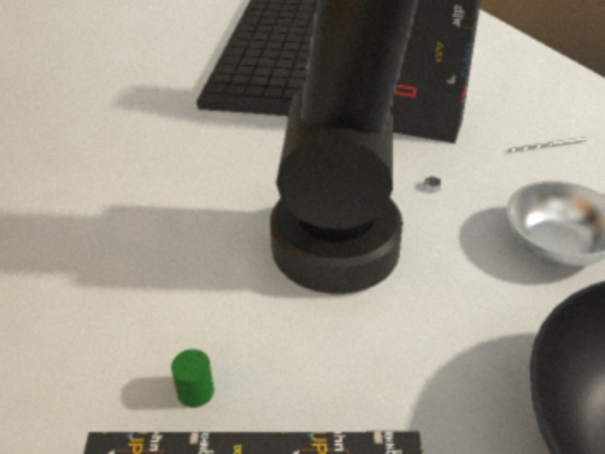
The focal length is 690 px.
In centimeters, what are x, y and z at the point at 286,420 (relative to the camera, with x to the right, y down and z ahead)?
(-1.0, 11.5, 42.3)

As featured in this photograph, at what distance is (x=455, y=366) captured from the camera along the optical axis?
451mm

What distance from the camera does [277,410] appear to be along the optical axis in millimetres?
428

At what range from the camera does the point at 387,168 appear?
0.422 metres

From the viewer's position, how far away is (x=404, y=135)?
0.637 m

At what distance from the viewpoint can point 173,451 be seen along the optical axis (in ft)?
1.193

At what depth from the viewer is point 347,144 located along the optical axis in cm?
41.3

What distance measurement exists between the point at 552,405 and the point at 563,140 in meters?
0.293

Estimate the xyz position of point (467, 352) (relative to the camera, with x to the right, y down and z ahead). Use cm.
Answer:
(10.5, 8.0, 45.9)

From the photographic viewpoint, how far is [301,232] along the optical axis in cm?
49.2

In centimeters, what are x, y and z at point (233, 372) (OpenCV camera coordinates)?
(-4.5, 9.3, 44.8)

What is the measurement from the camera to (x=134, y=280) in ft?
1.664

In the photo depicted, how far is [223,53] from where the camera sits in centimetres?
73.1

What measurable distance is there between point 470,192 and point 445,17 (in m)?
0.143
